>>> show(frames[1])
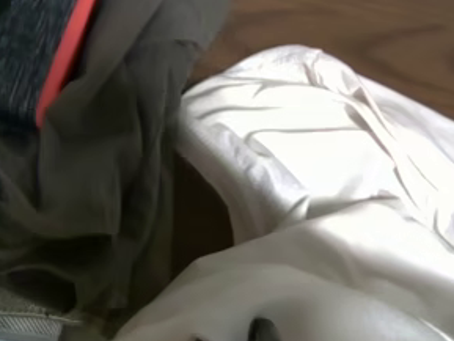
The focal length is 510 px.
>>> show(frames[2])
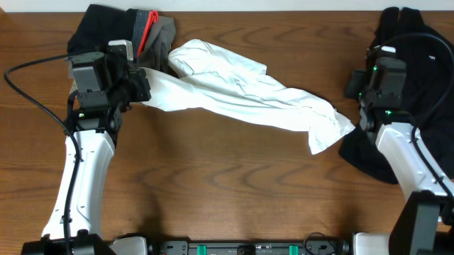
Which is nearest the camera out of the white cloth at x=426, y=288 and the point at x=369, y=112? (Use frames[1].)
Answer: white cloth at x=426, y=288
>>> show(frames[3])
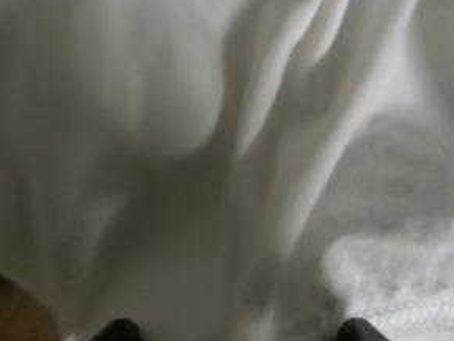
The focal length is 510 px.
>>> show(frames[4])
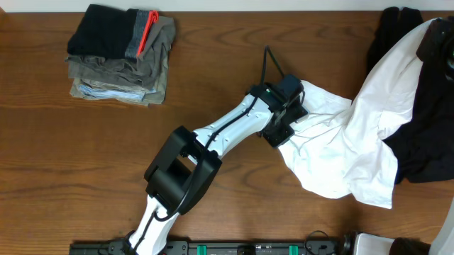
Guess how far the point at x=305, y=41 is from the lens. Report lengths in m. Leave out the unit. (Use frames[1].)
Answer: 0.407
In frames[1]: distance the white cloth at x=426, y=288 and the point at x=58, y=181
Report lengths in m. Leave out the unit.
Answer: 0.186
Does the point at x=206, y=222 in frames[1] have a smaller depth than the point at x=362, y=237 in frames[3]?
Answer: No
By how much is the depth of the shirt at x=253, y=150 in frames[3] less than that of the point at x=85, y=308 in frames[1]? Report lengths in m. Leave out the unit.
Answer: 0.107
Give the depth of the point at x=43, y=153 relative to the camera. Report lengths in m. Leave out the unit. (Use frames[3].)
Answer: 0.107
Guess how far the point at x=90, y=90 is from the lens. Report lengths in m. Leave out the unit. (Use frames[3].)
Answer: 0.106
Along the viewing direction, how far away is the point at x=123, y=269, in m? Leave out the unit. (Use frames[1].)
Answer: 0.233
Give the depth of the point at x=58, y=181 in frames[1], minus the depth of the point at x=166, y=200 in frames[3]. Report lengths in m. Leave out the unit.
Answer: 0.105
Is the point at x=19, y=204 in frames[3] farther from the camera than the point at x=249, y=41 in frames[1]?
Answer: No
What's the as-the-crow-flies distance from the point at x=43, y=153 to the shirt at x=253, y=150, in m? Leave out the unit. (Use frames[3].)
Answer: 0.044
